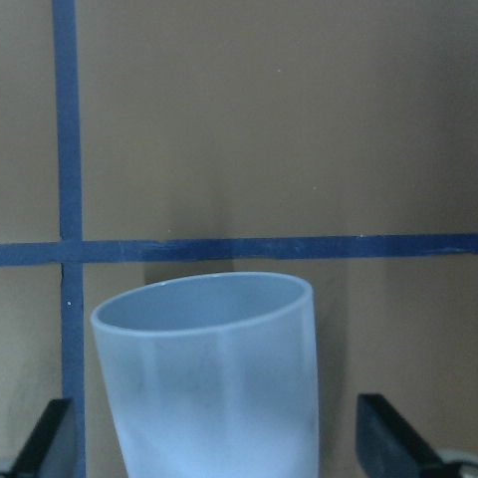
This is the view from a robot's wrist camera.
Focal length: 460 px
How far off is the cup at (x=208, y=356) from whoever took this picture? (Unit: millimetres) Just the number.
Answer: 156
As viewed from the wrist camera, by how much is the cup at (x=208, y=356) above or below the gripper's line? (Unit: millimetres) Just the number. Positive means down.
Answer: -19
